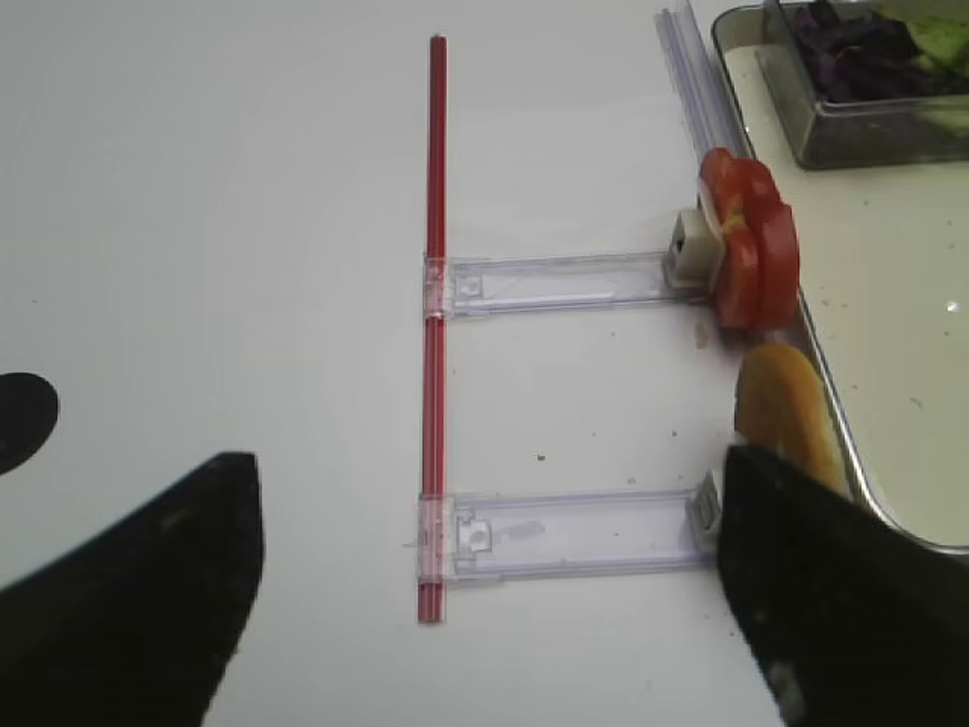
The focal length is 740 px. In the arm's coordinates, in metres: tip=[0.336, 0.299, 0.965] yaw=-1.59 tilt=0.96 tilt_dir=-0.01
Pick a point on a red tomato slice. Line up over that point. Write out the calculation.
Red tomato slice: pixel (738, 280)
Spot straight below the gripper: (498, 692)
Gap right in the picture: about 0.113 m
Gap up in the picture: about 0.161 m
Picture right, in the arm's axes = (cos(yaw), sin(yaw)) = (cos(-1.59), sin(-1.59)) = (-0.019, -1.000)
Picture up, in the arm's axes = (-sin(yaw), cos(yaw)) = (1.000, -0.019)
Move = gap right * picture right + gap up * picture up = 0.113 * (-0.019, -1.000) + 0.161 * (1.000, -0.019) = (0.159, -0.116) m
Goal = tip + move = (0.336, 0.299) + (0.159, -0.116) = (0.495, 0.183) m
Length of the move = sqrt(0.159^2 + (-0.116)^2) = 0.197 m
Lined up already (within 0.02 m)? 0.197 >= 0.02, so no
